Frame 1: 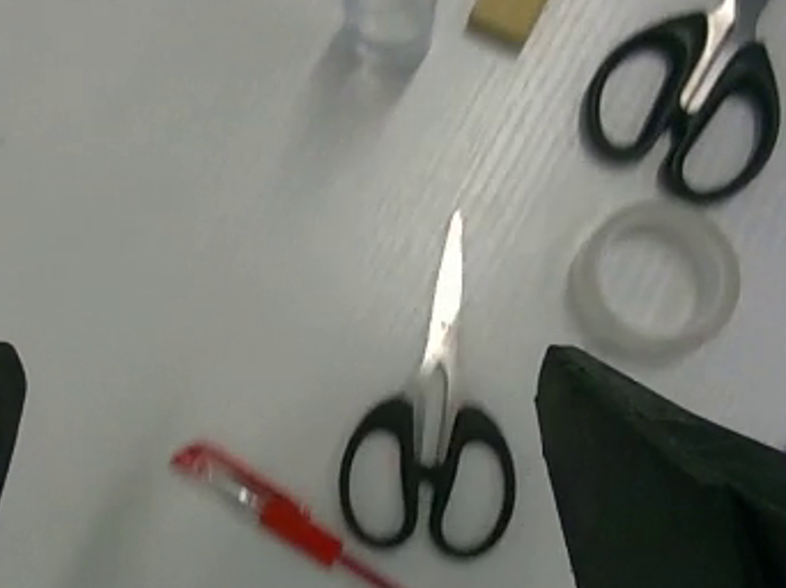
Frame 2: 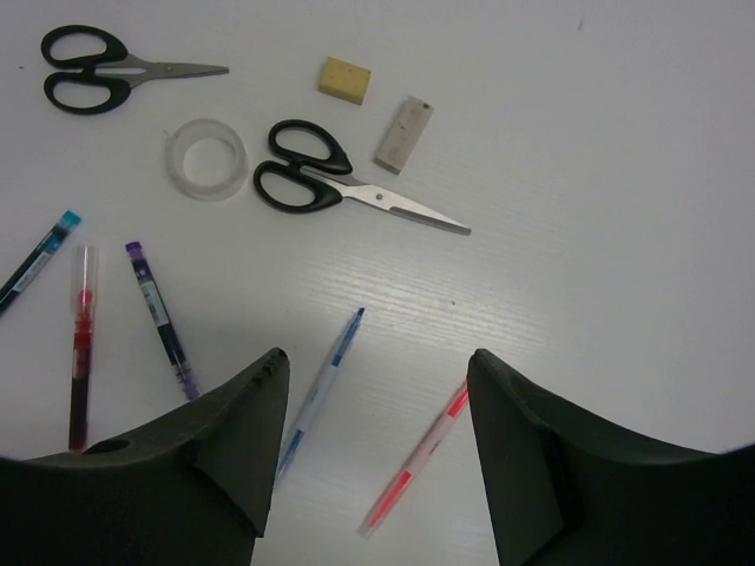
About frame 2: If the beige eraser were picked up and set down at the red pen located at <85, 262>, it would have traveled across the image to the left.
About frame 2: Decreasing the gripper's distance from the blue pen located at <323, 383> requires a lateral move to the left.
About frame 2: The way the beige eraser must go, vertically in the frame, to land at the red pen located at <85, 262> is down.
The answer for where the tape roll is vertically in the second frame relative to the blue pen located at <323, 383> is up.
